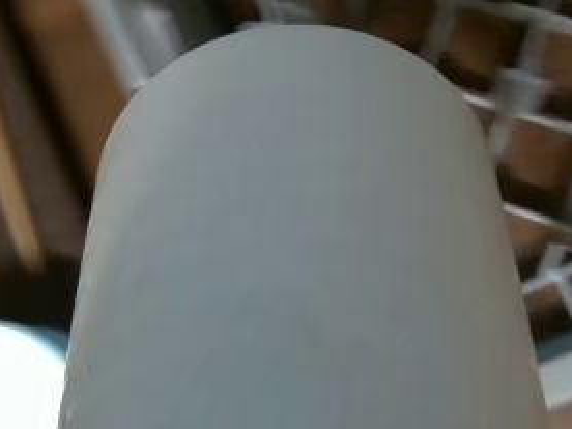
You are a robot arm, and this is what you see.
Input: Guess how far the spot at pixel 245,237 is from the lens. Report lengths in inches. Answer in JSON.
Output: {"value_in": 3.1}
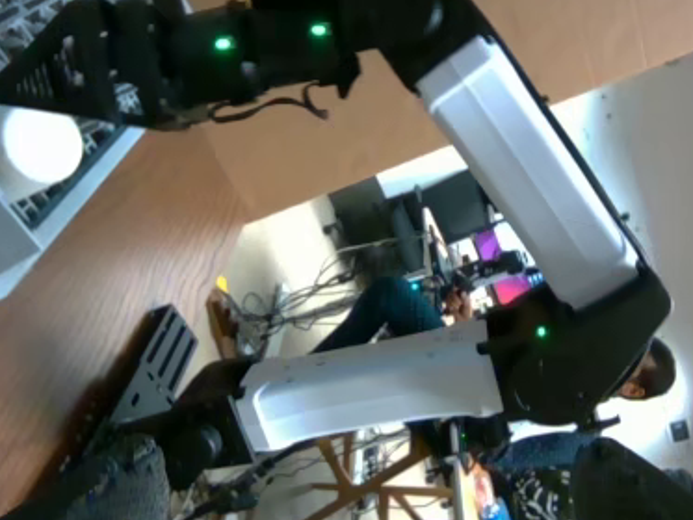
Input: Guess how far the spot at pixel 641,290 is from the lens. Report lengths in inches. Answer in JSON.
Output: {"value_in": 14.7}
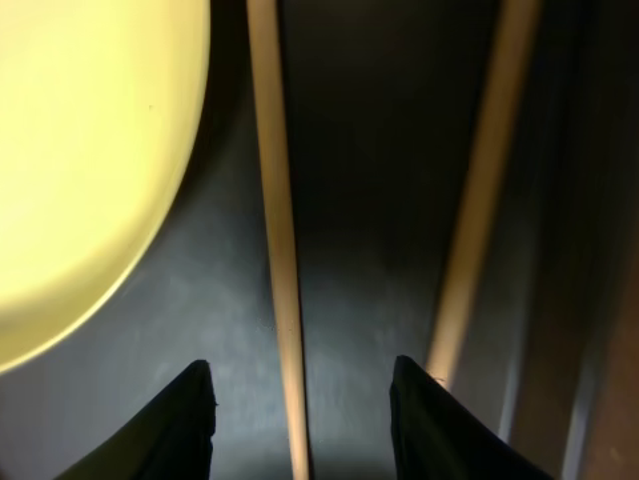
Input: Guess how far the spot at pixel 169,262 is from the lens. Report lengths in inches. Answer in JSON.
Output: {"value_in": 4.9}
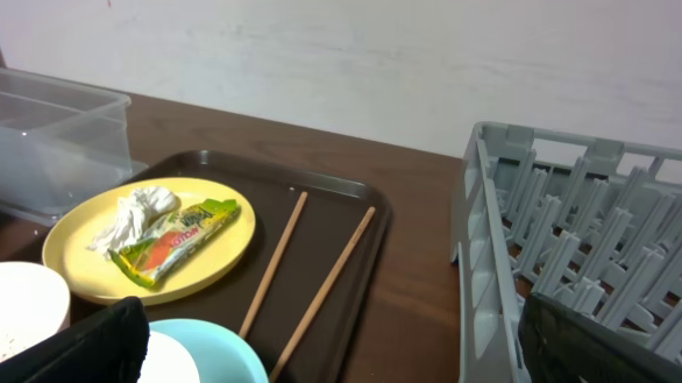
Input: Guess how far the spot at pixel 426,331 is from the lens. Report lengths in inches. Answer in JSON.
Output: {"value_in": 12.0}
